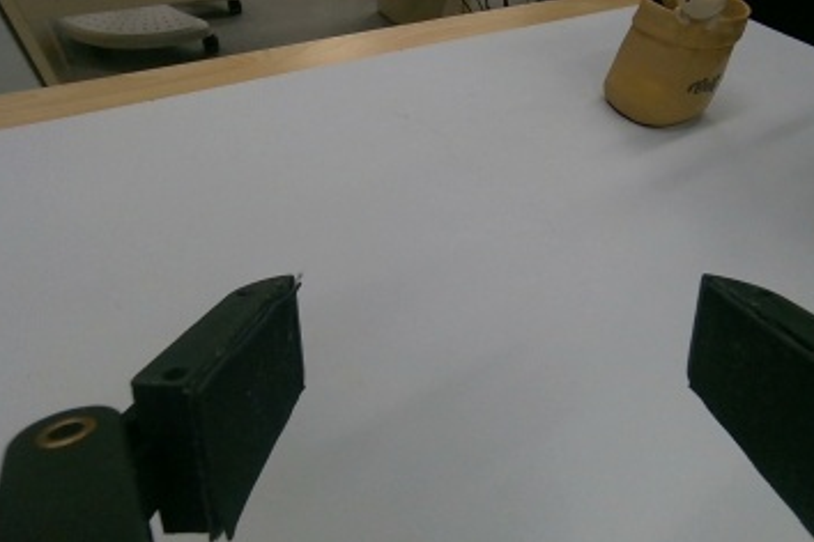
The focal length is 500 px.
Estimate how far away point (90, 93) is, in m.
0.386
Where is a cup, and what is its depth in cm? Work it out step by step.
Position in the image: (674, 60)
Opposite edges: (625, 33), (720, 75)
Size in pixels = √((720 - 625)² + (75 - 33)²) = 104 px
True size ≈ 7.3 cm
Depth = focal length × true size / size in pixels = 500 × 7.3 / 104 = 35.1 cm
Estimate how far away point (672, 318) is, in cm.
24.7
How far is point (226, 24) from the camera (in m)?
1.776
